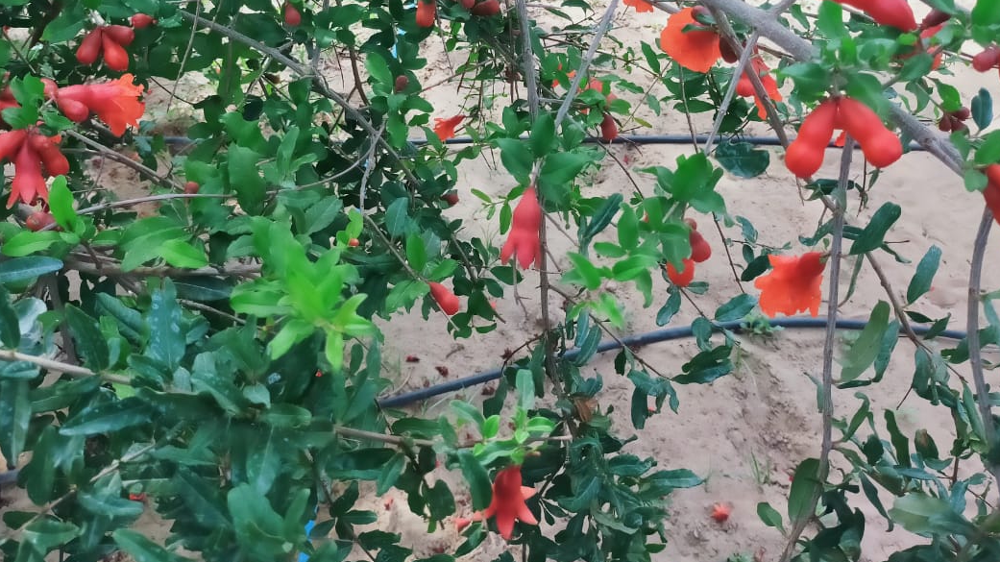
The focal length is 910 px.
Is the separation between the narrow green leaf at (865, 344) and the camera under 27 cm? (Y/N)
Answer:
N.
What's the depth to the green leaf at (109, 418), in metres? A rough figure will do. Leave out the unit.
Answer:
0.45
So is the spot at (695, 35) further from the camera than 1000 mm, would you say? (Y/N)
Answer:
N.
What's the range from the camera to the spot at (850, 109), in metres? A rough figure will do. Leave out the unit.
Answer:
0.44
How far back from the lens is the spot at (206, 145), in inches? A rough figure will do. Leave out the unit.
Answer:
28
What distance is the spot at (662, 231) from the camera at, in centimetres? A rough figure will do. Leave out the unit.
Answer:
50
